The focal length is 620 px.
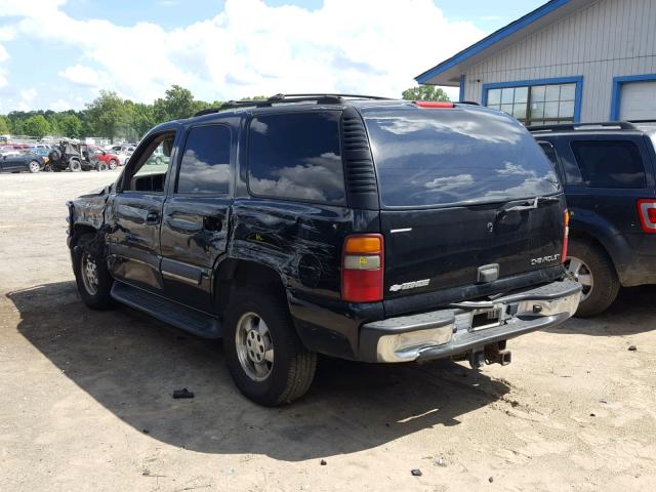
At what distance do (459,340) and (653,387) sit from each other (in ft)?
6.00

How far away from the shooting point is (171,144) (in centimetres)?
520

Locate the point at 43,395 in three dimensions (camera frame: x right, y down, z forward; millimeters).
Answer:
(-2018, 1058, 4398)

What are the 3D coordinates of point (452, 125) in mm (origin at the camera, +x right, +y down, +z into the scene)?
(792, -765, 3939)

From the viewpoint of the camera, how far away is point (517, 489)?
318 centimetres

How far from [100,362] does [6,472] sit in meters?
1.72

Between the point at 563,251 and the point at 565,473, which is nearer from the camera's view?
the point at 565,473

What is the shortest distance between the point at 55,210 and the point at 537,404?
14630mm

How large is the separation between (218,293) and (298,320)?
3.28ft

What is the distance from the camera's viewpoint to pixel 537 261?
13.6ft

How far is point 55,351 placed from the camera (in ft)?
17.5

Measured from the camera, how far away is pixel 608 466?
3395mm

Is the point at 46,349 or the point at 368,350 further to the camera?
the point at 46,349

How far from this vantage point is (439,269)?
3.60 metres

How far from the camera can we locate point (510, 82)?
15.4m

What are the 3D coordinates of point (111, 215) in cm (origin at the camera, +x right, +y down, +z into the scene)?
(-203, -28, 580)

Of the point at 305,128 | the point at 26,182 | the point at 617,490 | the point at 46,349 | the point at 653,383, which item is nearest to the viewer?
the point at 617,490

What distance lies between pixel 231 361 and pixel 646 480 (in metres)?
2.63

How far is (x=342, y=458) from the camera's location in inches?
138

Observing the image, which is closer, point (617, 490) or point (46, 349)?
point (617, 490)

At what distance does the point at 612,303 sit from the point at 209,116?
4.69 meters

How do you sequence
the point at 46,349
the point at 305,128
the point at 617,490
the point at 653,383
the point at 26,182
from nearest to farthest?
the point at 617,490, the point at 305,128, the point at 653,383, the point at 46,349, the point at 26,182

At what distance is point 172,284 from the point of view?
493 centimetres
